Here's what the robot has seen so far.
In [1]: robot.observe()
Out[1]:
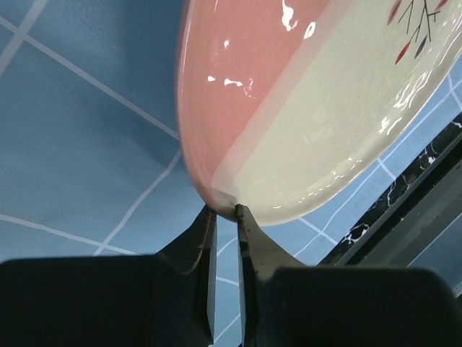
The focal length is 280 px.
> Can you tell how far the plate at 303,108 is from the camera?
6.2 in.
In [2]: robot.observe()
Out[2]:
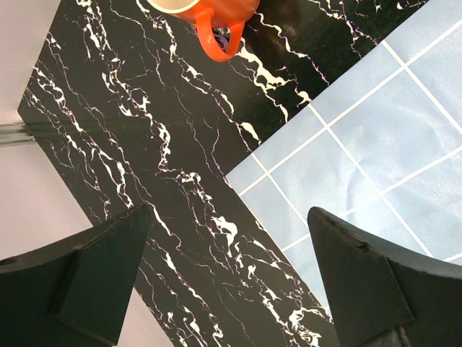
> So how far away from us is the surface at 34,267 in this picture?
2.6 in.
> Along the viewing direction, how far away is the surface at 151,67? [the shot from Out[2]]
14.3 in.
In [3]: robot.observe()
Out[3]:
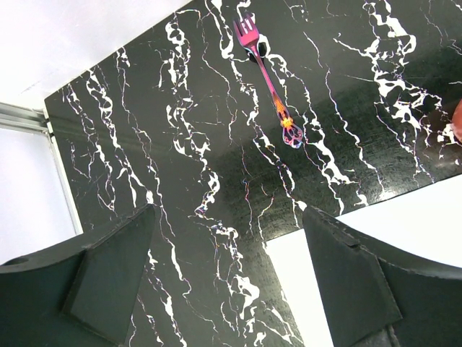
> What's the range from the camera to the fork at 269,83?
14.4 in.
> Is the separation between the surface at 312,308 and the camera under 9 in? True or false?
False.
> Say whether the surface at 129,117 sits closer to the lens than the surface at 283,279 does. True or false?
False.
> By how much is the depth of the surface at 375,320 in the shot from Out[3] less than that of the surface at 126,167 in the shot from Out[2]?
13.7 in.
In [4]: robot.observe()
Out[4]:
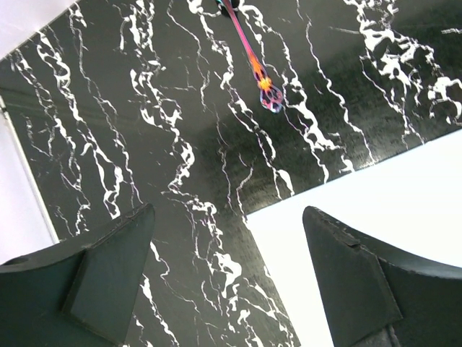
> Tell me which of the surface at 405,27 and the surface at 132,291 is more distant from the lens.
The surface at 405,27.
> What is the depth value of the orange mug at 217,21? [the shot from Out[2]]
9.7 in.
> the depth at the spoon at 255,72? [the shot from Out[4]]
12.8 in.
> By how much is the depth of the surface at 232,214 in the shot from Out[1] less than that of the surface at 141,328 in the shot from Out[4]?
9.6 in.
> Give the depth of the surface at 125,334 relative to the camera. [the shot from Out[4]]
4.5 in.
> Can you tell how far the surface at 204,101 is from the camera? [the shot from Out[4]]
13.6 in.
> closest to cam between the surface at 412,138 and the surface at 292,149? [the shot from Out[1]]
The surface at 292,149.
